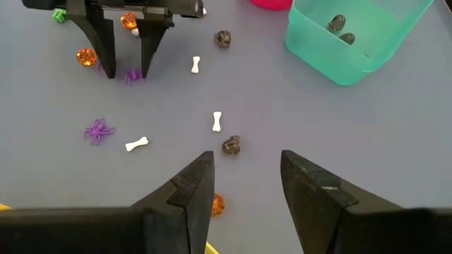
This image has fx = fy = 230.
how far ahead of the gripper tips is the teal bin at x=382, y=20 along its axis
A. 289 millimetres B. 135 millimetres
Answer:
A
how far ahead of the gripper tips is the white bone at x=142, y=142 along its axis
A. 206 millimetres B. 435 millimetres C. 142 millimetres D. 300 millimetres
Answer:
C
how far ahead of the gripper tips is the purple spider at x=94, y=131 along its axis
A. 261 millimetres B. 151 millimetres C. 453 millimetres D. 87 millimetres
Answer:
B
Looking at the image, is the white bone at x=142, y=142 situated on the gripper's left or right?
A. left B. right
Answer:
A
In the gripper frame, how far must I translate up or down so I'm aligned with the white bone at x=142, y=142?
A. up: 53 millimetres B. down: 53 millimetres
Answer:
B
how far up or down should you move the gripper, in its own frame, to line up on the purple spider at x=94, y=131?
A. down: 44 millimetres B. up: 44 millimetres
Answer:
A
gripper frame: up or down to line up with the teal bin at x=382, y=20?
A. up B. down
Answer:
A
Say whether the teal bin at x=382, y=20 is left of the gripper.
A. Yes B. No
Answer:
B
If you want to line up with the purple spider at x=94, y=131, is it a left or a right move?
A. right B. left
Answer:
B
